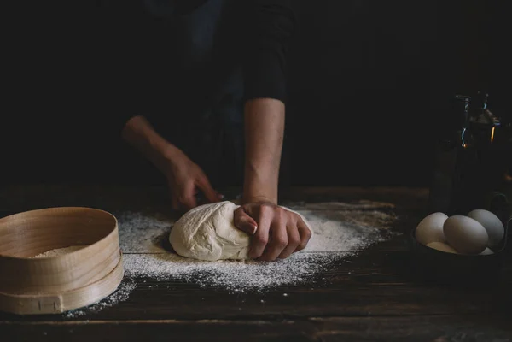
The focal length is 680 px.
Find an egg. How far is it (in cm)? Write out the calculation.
Pixel: (465, 234)
Edges: (445, 221), (486, 246)
Apparent size = √((486 − 445)² + (246 − 221)²) = 48 px
Actual size ≈ 6.4 cm
Depth = focal length × actual size / apparent size = 680 × 6.4 / 48 = 90.7 cm
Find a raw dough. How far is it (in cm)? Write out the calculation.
Pixel: (212, 233)
Edges: (169, 237), (311, 228)
Apparent size = √((311 − 169)² + (237 − 228)²) = 142 px
Actual size ≈ 20.4 cm
Depth = focal length × actual size / apparent size = 680 × 20.4 / 142 = 97.7 cm
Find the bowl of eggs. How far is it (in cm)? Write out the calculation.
Pixel: (460, 245)
Edges: (414, 250), (506, 240)
Apparent size = √((506 − 414)² + (250 − 240)²) = 93 px
Actual size ≈ 12.3 cm
Depth = focal length × actual size / apparent size = 680 × 12.3 / 93 = 89.9 cm
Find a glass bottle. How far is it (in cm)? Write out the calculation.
Pixel: (456, 164)
Edges: (451, 215), (460, 95)
Apparent size = √((460 − 451)² + (215 − 95)²) = 120 px
Actual size ≈ 18.7 cm
Depth = focal length × actual size / apparent size = 680 × 18.7 / 120 = 106.0 cm
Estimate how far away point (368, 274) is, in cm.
92.8
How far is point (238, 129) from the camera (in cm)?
140.6
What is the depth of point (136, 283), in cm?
89.7
